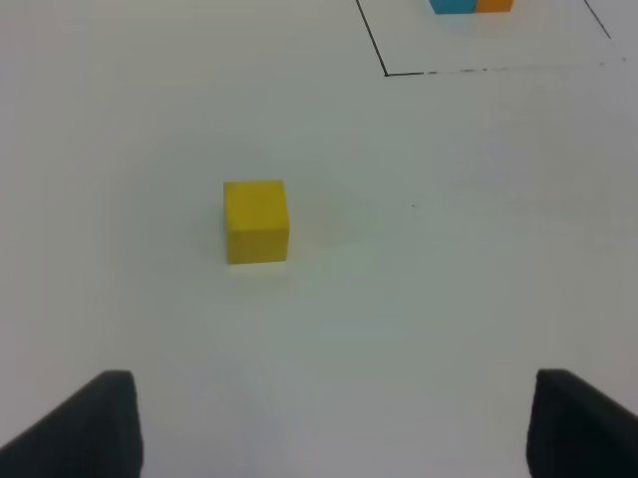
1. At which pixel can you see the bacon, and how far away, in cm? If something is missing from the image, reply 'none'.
none
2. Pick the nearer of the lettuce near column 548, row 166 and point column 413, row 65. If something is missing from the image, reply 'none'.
none
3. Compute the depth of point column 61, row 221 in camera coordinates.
Estimated at 40.8 cm.
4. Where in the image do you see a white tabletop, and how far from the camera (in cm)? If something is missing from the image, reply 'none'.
column 449, row 299, 39.6 cm
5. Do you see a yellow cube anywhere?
yes
